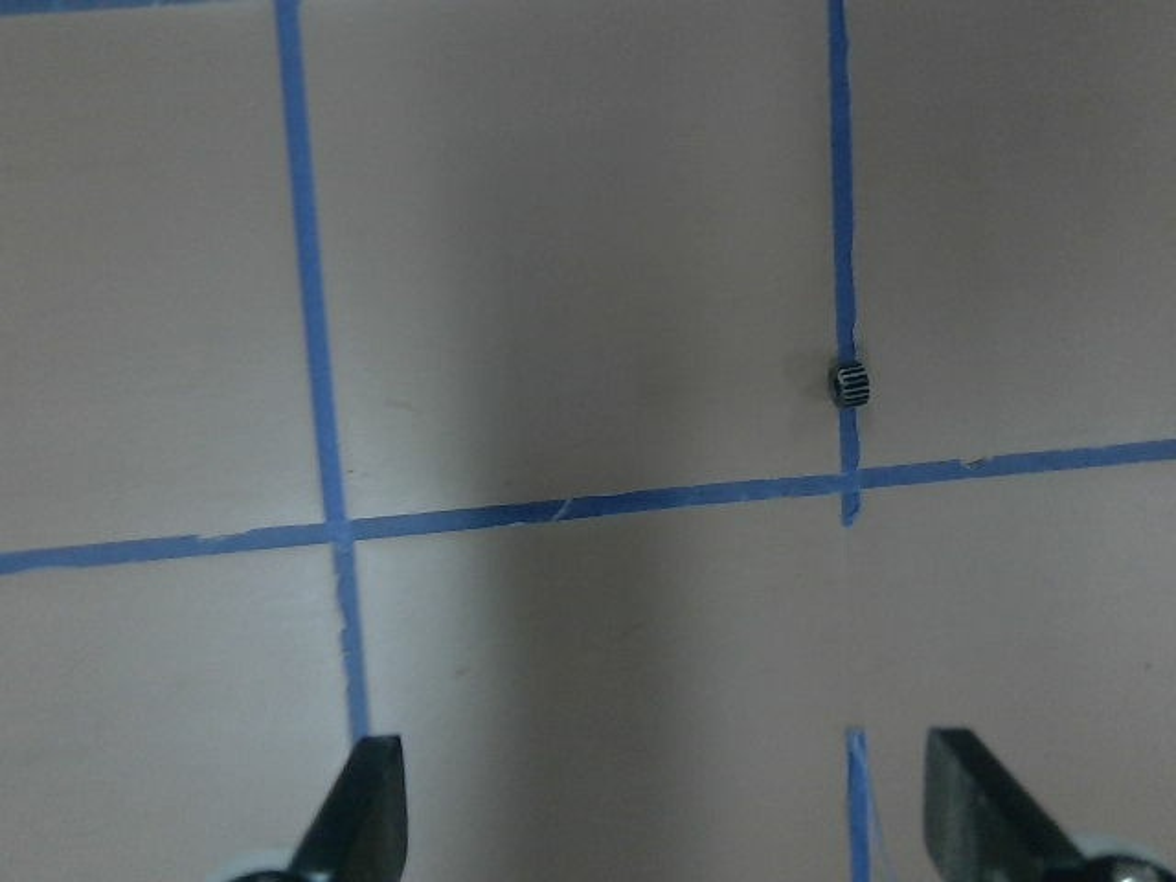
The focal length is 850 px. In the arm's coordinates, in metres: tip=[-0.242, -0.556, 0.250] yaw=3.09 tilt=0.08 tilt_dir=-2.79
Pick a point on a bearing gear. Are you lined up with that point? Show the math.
Bearing gear: at (848, 383)
Spot straight below the gripper: (585, 523)
Offset right in the image ≈ 0.124 m
Offset up in the image ≈ 0.063 m
Image right, in the arm's axes = (cos(yaw), sin(yaw)) = (cos(3.09), sin(3.09)) = (-0.999, 0.052)
Image up, in the arm's axes = (-sin(yaw), cos(yaw)) = (-0.052, -0.999)
Move = offset right × image right + offset up × image up = 0.124 × (-0.999, 0.052) + 0.063 × (-0.052, -0.999) = (-0.127, -0.056) m
Target = tip + move = (-0.242, -0.556) + (-0.127, -0.056) = (-0.369, -0.612) m
Distance to move = √((-0.127)² + (-0.056)²) = 0.139 m
Lined up (within 0.02 m)? 0.139 ≥ 0.02, so no
